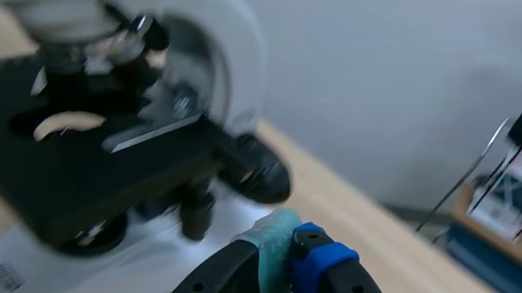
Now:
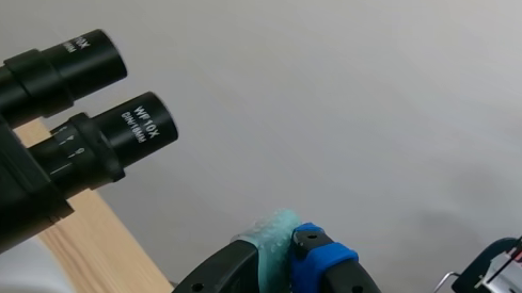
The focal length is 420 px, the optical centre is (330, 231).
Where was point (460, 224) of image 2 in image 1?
[508, 74]
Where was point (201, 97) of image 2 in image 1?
out of view
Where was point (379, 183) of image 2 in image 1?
[423, 42]
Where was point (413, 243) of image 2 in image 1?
[462, 103]
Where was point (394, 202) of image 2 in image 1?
[440, 61]
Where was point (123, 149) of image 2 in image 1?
moved
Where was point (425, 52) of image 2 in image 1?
out of view
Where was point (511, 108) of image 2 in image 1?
out of view
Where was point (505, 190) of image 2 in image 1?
out of view
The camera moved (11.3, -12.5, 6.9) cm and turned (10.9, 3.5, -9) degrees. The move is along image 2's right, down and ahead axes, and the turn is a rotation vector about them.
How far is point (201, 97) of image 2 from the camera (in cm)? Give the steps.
In image 1: out of view, so can't triangulate
Depth ≈ 100.5 cm
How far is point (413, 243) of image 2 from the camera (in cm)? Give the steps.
In image 1: (462, 103)
Lens distortion: small
Without the rotation = (462, 103) rotated by (-10.9, -3.5, 9) degrees = (442, 206)
Shift in y = 206 − 243 = -37 px
Pixels from centre = 206 − 231 = -25 px
Depth = (focal length × move down − pixels from centre × move ahead) / shift = (420 × (-12.5) − (-25) × 6.9) / (-37) = (-5250 − (-172.5)) / (-37) = -5077.5 / (-37) = 137.2 cm
